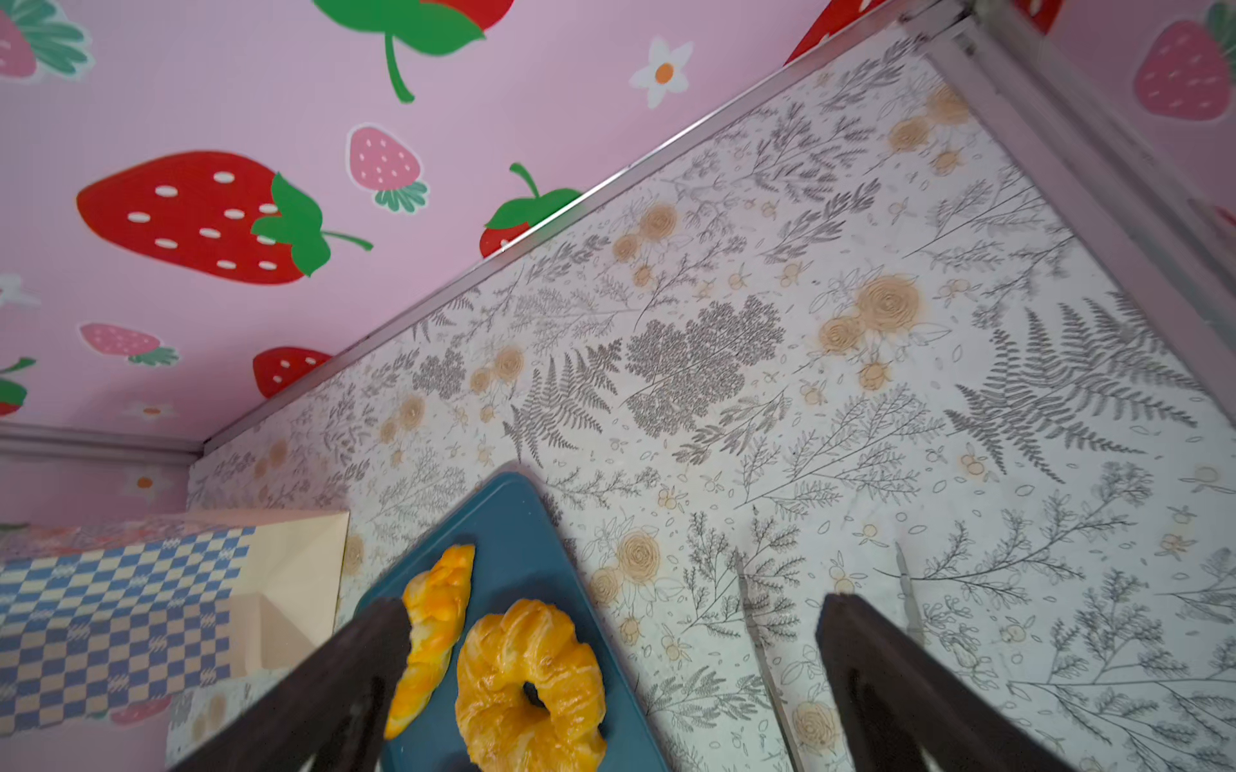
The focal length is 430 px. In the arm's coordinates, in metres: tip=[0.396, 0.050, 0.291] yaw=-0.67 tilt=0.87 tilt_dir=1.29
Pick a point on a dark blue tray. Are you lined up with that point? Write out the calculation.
Dark blue tray: pixel (499, 521)
Going straight down, the gripper lands at: (757, 564)
Gap right in the image: about -0.249 m
Gap up in the image: about 0.031 m
Image right, in the arm's axes = (cos(yaw), sin(yaw)) = (cos(-0.67), sin(-0.67)) = (0.784, -0.621)
Image up, in the arm's axes = (-sin(yaw), cos(yaw)) = (0.621, 0.784)
Move = gap right * image right + gap up * image up = -0.249 * (0.784, -0.621) + 0.031 * (0.621, 0.784) = (-0.176, 0.179) m
Target = tip + move = (0.396, 0.050) + (-0.176, 0.179) = (0.220, 0.229) m
Distance to move = sqrt((-0.176)^2 + 0.179^2) = 0.251 m
Lined up (within 0.02 m)? 0.251 >= 0.02, so no
